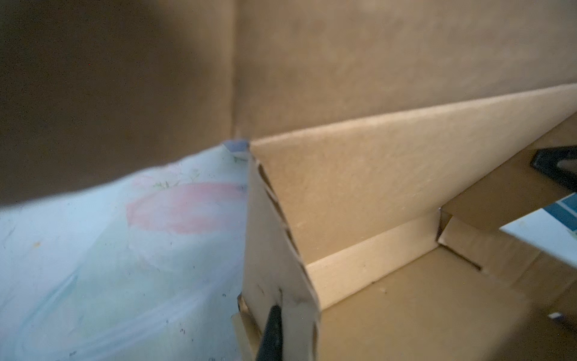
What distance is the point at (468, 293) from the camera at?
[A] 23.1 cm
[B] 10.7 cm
A
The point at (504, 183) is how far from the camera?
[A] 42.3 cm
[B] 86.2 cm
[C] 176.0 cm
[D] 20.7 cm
D
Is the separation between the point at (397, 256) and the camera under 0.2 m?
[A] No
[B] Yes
A
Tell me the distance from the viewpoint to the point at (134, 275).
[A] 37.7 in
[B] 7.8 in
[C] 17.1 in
B
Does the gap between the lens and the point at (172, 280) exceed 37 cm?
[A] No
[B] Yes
A
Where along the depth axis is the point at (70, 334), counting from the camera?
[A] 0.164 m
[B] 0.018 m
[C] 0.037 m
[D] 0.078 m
A
